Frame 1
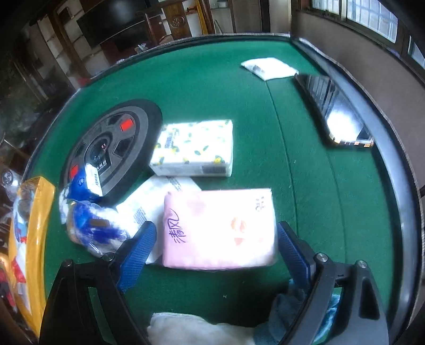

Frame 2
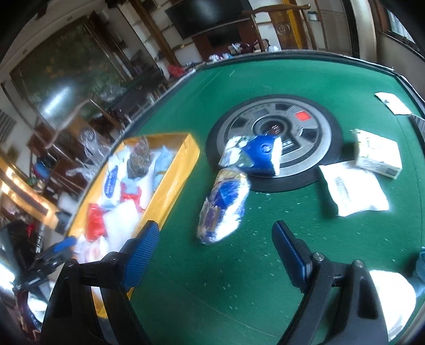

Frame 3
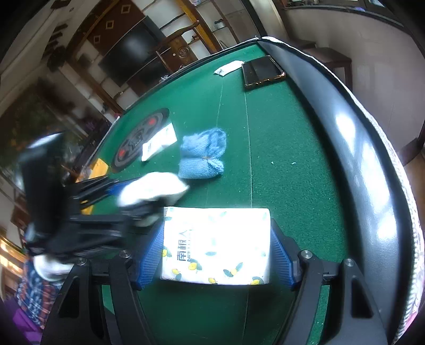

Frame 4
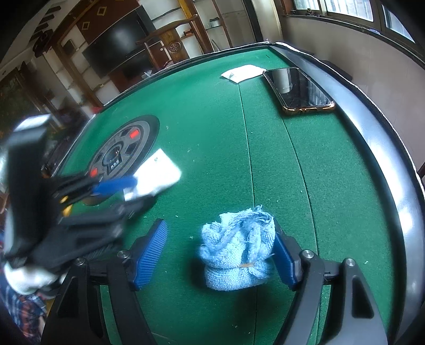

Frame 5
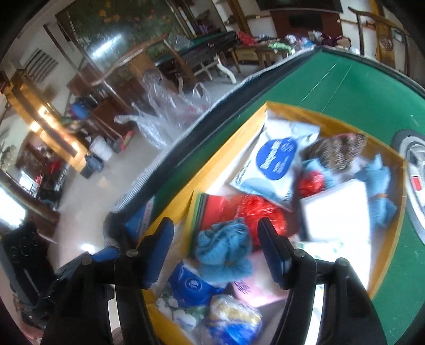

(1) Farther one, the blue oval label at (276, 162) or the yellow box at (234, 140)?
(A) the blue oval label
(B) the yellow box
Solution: (B) the yellow box
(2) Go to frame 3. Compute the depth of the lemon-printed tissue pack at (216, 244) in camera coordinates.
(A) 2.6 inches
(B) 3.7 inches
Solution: (B) 3.7 inches
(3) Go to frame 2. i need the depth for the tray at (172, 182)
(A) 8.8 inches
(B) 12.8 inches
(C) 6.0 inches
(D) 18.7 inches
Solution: (A) 8.8 inches
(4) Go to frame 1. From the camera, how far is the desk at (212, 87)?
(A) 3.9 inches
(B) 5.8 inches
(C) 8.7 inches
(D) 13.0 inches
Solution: (C) 8.7 inches
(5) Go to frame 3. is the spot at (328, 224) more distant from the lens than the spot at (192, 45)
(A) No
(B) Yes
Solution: (A) No
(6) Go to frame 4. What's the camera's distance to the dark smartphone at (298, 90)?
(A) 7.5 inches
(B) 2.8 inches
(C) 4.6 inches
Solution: (A) 7.5 inches
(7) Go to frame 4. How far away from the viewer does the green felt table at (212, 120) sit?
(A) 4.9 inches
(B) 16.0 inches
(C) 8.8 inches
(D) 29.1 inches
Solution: (C) 8.8 inches
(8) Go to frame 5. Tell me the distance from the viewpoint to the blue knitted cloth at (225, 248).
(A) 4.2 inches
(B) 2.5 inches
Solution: (A) 4.2 inches
